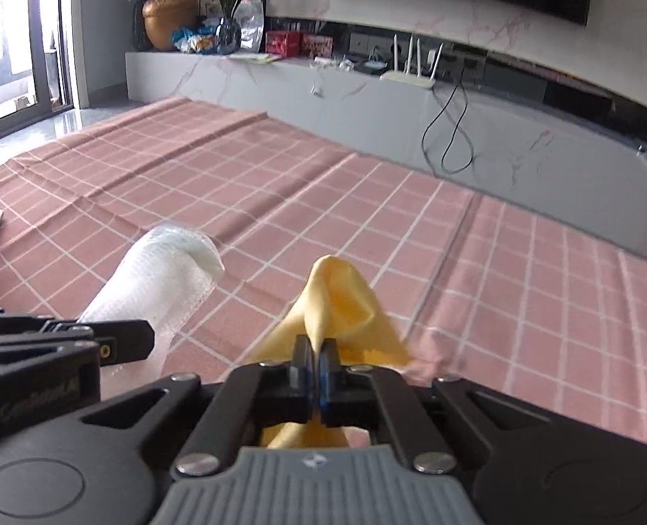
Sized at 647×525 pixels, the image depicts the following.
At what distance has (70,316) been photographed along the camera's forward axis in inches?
9.70

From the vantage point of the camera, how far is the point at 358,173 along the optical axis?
45.5 cm

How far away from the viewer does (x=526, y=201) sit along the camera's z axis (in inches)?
51.30

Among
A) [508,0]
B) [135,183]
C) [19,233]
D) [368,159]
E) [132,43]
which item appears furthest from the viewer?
[132,43]

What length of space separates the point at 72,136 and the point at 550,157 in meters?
1.340

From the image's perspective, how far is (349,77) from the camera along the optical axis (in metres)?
1.399

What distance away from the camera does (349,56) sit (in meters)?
1.586

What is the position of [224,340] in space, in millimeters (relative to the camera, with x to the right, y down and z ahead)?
(-63, 50, 249)

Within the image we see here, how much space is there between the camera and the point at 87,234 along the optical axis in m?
0.324

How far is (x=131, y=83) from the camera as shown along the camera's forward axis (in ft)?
6.528

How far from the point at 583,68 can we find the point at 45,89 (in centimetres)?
282.0

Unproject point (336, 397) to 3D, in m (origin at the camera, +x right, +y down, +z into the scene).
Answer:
(0.003, 0.033, 0.096)

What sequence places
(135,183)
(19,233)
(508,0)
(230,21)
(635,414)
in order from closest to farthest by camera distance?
(635,414)
(19,233)
(135,183)
(508,0)
(230,21)

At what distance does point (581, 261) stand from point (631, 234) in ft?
3.777

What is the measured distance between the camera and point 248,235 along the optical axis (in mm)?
340

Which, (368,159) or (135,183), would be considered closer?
(135,183)

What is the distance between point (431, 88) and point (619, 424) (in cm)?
134.6

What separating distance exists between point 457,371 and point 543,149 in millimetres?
1228

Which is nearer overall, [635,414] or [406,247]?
[635,414]

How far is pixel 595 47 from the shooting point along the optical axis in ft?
3.511

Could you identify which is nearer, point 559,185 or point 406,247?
point 406,247

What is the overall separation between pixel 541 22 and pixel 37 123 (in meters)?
2.604

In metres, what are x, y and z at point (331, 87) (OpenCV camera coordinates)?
(0.031, -0.676, 1.458)
